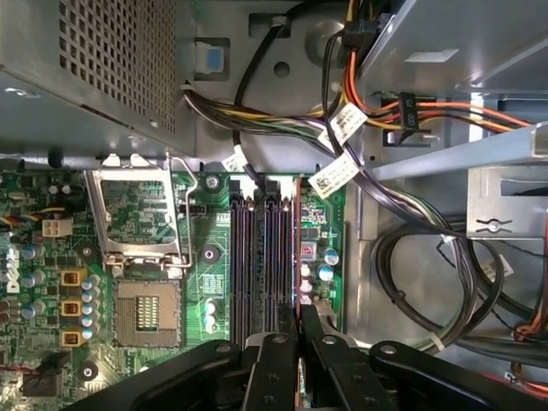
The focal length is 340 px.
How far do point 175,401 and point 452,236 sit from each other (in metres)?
0.146

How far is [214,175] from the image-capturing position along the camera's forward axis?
0.205 m

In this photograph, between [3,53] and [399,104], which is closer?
[3,53]

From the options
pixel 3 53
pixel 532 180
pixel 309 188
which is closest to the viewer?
pixel 3 53

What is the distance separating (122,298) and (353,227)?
0.147 meters

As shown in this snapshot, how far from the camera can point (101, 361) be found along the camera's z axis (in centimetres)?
21.0

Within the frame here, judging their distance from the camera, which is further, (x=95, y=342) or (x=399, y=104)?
(x=95, y=342)

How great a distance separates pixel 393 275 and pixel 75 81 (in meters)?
0.201

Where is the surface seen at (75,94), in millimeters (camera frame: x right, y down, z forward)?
(-51, -29, 87)

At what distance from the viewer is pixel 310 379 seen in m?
0.114

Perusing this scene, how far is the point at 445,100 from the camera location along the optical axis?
0.661 feet

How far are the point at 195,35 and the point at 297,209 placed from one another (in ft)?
0.414

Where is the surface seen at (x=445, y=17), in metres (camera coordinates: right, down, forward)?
(0.058, -0.063, 0.115)

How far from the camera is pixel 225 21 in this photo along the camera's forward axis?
0.699ft

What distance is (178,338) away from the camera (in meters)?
0.207

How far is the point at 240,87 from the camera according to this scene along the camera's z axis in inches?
8.30

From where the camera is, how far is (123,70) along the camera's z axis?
11.6cm

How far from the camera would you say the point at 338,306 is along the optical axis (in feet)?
0.677

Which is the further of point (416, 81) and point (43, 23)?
point (416, 81)

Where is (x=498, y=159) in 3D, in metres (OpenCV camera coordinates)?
(0.053, -0.011, 0.081)

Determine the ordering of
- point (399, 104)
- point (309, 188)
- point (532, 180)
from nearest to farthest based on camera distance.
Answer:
point (532, 180), point (399, 104), point (309, 188)

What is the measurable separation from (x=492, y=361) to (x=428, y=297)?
0.179 feet

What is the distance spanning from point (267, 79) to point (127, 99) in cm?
11.4
